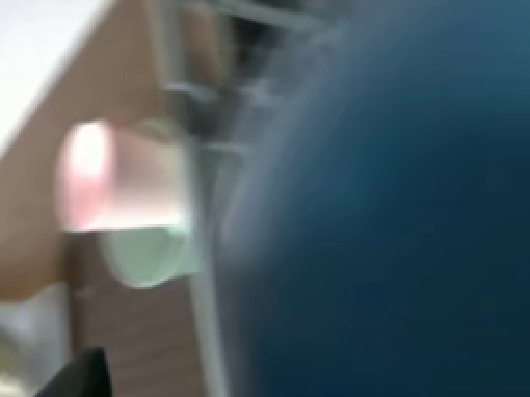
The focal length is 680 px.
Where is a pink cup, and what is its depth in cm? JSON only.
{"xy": [119, 167], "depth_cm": 44.9}
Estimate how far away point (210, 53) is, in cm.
39.0
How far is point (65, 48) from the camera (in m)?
0.744
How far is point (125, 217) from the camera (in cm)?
45.8
